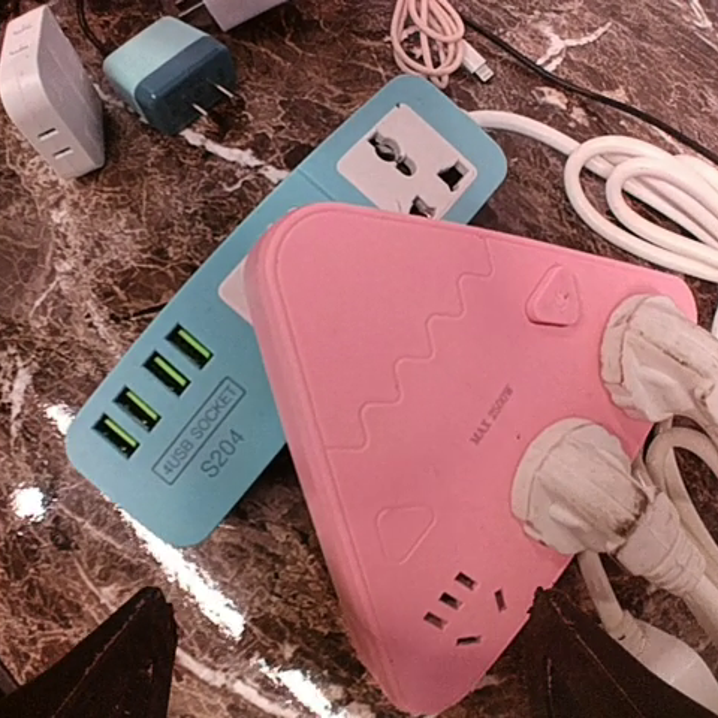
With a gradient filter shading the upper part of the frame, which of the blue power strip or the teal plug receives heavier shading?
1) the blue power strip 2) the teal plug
2
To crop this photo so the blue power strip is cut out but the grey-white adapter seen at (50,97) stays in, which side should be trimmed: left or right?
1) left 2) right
2
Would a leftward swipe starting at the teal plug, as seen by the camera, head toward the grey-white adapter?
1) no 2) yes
2
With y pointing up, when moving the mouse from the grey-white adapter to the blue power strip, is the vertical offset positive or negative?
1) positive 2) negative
2
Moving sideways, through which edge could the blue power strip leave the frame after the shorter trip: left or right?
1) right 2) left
2
